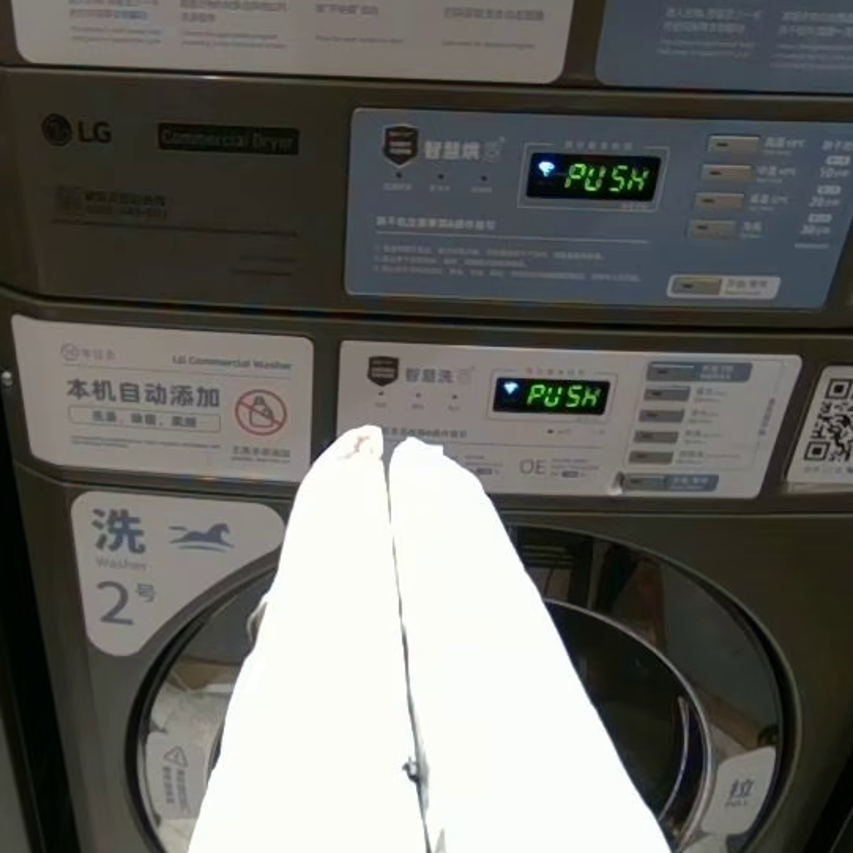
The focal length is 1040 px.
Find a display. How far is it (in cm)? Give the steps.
Position in the image: (566, 177)
Edge pixels: (529, 175), (658, 179)
Size in pixels = √((658 − 529)² + (179 − 175)²) = 129 px
Physical size ≈ 7.0 cm
Distance from the camera = focal length × physical size ÷ size in pixels = 1040 × 7.0 ÷ 129 = 56.4 cm
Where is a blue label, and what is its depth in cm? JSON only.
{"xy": [727, 27], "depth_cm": 51.5}
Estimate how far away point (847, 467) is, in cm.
67.6
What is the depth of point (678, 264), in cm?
58.7
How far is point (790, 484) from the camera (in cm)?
68.2
